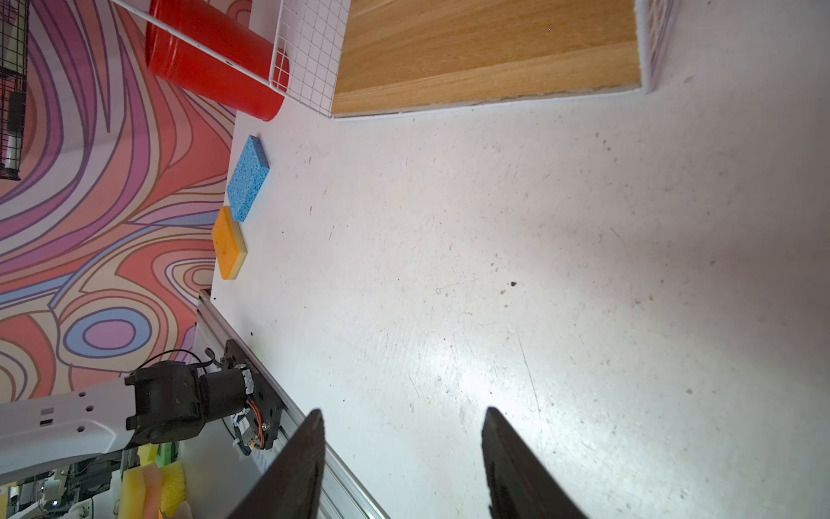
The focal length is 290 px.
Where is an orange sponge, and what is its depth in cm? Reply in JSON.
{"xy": [229, 244], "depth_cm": 51.2}
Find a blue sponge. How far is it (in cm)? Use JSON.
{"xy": [252, 166], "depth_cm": 47.2}
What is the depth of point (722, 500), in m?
0.14
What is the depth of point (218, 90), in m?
0.41
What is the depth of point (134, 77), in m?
0.51
